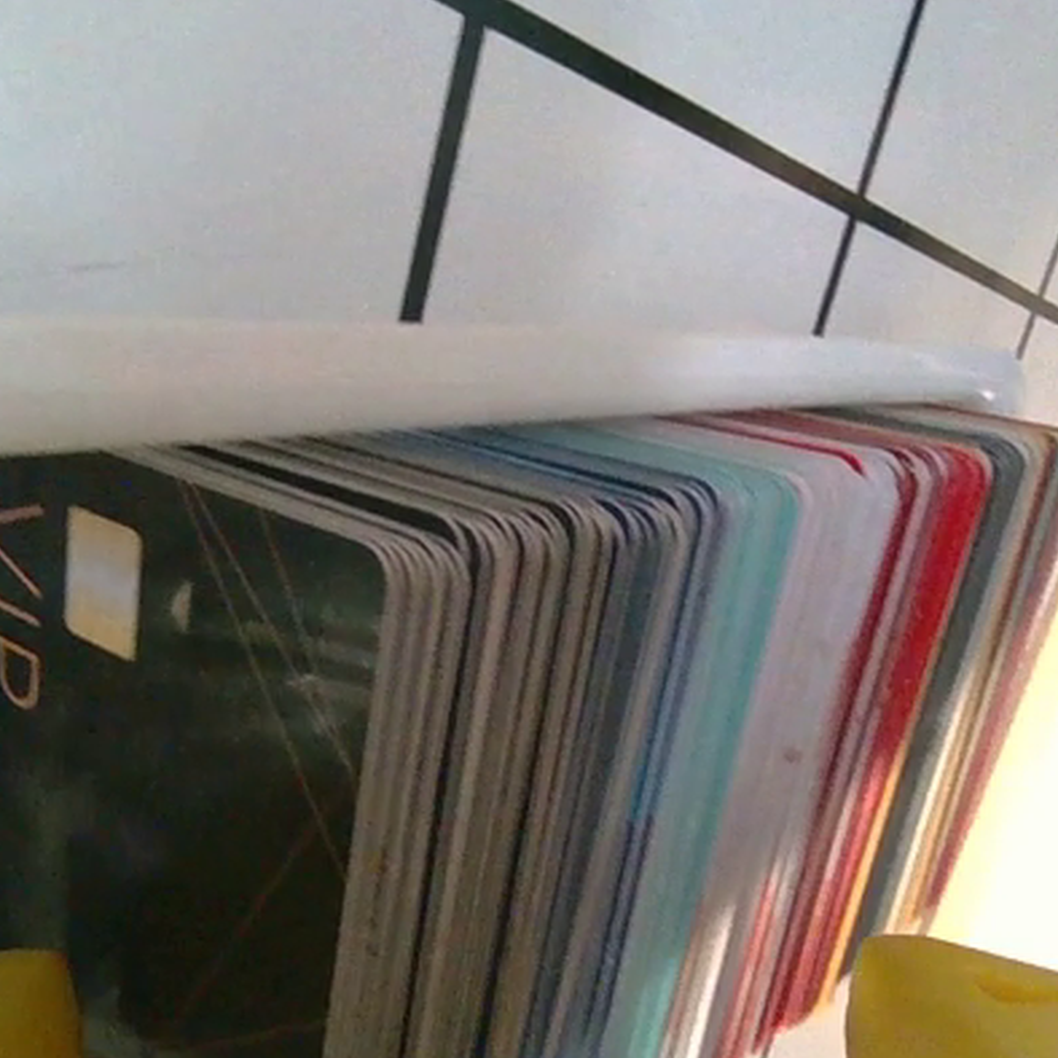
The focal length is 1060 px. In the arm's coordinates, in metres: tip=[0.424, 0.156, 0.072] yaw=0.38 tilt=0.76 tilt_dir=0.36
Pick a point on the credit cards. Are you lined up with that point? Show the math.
Credit cards: pixel (648, 755)
Where the gripper would land, going straight down: (454, 996)
Error right in the picture ≈ 0.022 m
Error up in the picture ≈ 0.016 m
Picture right, in the arm's axes = (cos(yaw), sin(yaw)) = (cos(0.38), sin(0.38)) = (0.929, 0.371)
Picture up, in the arm's axes = (-sin(yaw), cos(yaw)) = (-0.371, 0.929)
Move = error right × picture right + error up × picture up = 0.022 × (0.929, 0.371) + 0.016 × (-0.371, 0.929) = (0.015, 0.023) m
Goal = tip + move = (0.424, 0.156) + (0.015, 0.023) = (0.439, 0.179) m
Distance to move = √(0.015² + 0.023²) = 0.027 m
Lined up (within 0.02 m)? 0.027 ≥ 0.02, so no
